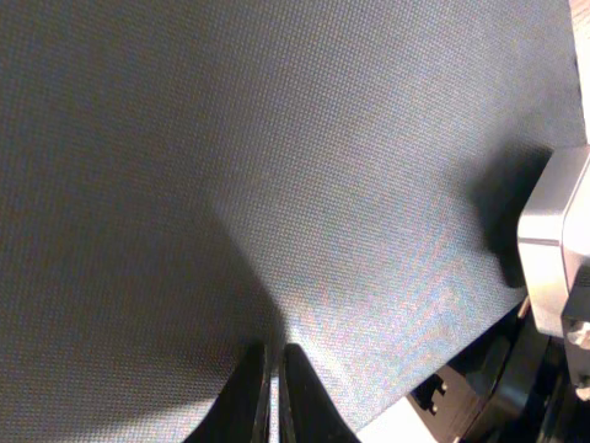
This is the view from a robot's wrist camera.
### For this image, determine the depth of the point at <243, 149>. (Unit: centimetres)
Approximately 8.8 cm.

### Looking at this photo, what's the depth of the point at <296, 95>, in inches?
I'd say 3.6 in.

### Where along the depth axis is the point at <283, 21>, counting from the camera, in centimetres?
Maybe 8.7 cm.

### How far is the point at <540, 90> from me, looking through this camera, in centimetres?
Depth: 12.3 cm.

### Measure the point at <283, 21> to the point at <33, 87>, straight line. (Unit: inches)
The distance is about 2.1 in.

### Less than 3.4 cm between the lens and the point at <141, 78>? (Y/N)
N

